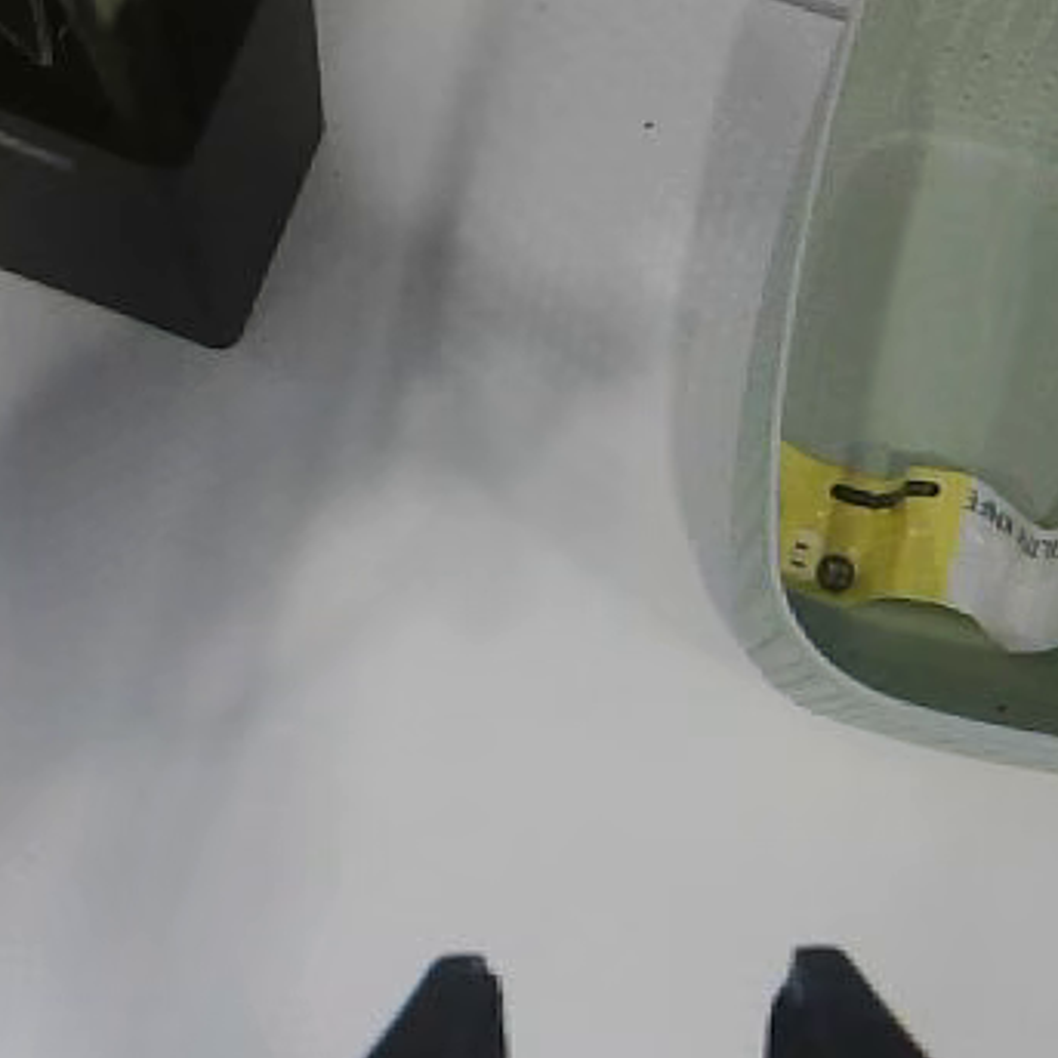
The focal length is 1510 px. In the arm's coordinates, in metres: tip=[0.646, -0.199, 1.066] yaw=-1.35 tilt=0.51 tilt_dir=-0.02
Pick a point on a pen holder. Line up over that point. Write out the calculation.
Pen holder: at (149, 229)
Going straight down, the gripper lands at: (472, 842)
Error right in the image ≈ -0.074 m
Error up in the image ≈ 0.141 m
Image right, in the arm's axes = (cos(yaw), sin(yaw)) = (cos(-1.35), sin(-1.35)) = (0.219, -0.976)
Image up, in the arm's axes = (-sin(yaw), cos(yaw)) = (0.976, 0.219)
Move = error right × image right + error up × image up = -0.074 × (0.219, -0.976) + 0.141 × (0.976, 0.219) = (0.121, 0.103) m
New position = tip + move = (0.646, -0.199) + (0.121, 0.103) = (0.767, -0.096) m
Length of the move = √(0.121² + 0.103²) = 0.159 m
Lined up before moving (within 0.02 m)? 0.159 ≥ 0.02, so no
